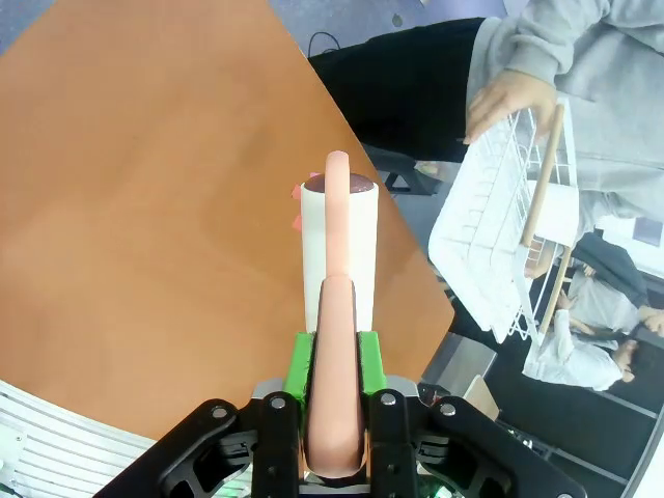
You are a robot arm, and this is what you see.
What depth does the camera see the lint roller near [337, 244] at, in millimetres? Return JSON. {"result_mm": 166}
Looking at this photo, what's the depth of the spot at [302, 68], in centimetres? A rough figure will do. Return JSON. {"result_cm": 49}
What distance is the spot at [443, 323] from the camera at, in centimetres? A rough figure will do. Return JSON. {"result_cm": 107}
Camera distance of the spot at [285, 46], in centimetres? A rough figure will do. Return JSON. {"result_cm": 46}
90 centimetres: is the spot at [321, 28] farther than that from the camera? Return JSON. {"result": true}
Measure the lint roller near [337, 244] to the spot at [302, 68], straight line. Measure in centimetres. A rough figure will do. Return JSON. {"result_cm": 42}
